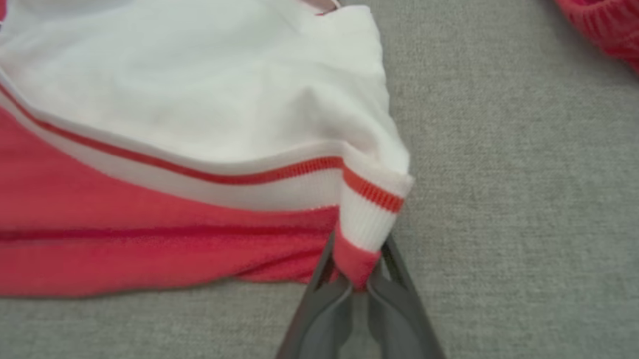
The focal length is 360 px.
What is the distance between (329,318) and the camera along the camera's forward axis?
0.069m

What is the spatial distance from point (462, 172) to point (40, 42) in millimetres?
146

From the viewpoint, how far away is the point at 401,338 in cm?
6.4

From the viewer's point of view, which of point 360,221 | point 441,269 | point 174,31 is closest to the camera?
point 360,221

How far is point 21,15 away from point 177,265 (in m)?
0.103

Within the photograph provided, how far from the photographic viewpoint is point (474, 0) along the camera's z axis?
178 millimetres

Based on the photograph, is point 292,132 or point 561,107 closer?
point 292,132

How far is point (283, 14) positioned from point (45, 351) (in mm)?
135

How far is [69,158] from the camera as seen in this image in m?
0.124

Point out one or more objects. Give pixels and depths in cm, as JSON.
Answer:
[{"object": "garment", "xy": [169, 104], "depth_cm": 11.0}]

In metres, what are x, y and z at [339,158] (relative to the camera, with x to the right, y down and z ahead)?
(0.005, -0.005, 0.091)

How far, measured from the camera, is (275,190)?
102mm

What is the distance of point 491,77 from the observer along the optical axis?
0.469 feet

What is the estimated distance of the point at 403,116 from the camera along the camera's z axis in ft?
0.444

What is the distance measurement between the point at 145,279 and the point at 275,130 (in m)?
0.058

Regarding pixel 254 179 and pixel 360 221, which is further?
pixel 254 179

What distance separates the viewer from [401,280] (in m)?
0.079

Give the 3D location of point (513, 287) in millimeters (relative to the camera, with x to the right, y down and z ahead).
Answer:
(54, 30, 95)
